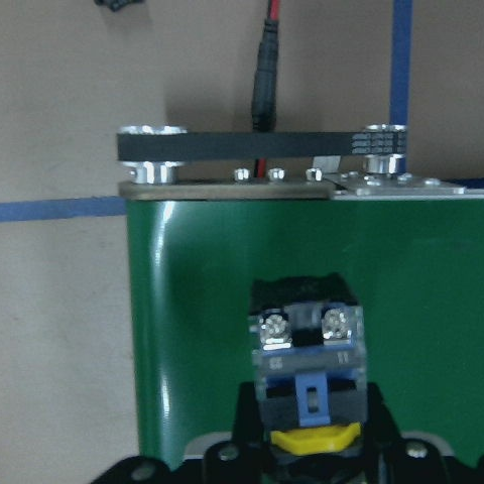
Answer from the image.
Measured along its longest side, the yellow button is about one inch.
